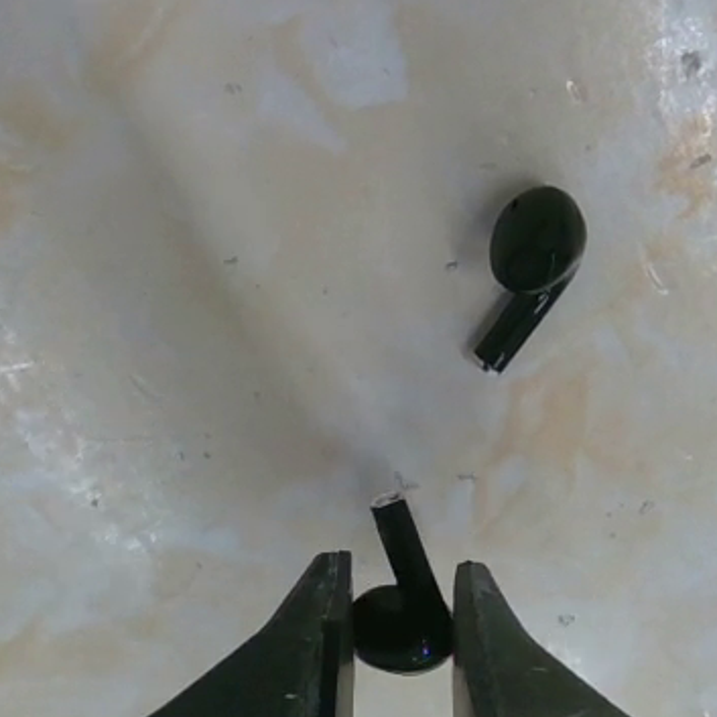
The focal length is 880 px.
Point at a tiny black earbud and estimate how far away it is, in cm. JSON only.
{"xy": [539, 242], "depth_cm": 13.3}
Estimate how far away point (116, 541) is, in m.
0.164
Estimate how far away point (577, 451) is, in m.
0.163
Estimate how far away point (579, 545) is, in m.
0.172
